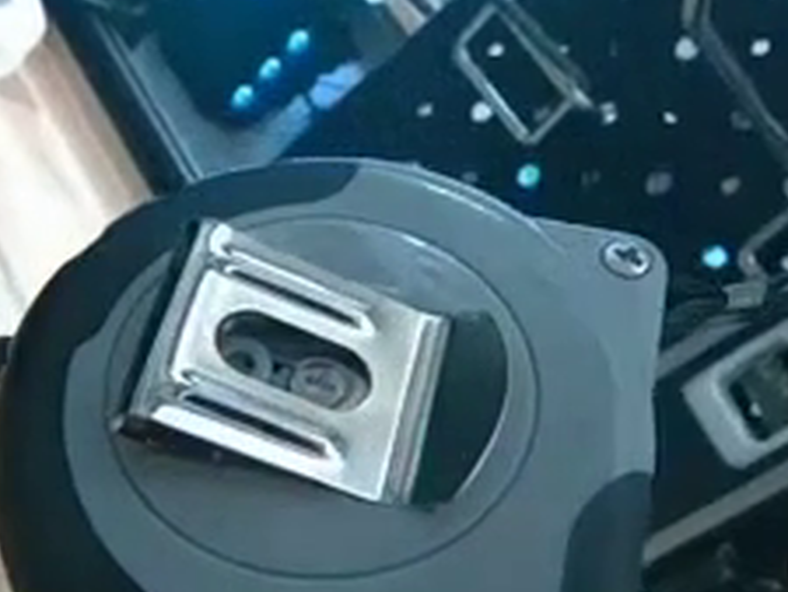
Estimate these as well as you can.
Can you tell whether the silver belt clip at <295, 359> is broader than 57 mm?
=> no
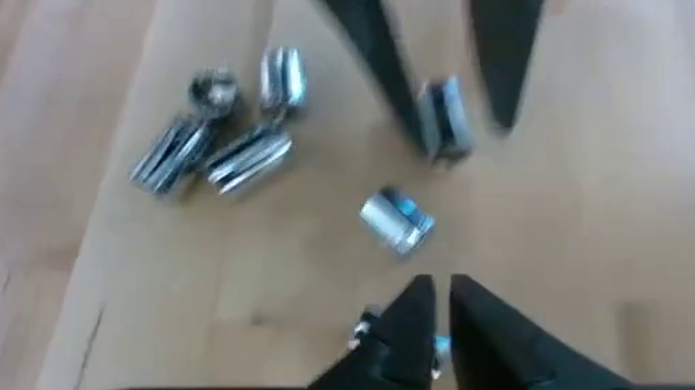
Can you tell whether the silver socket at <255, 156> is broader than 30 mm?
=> no
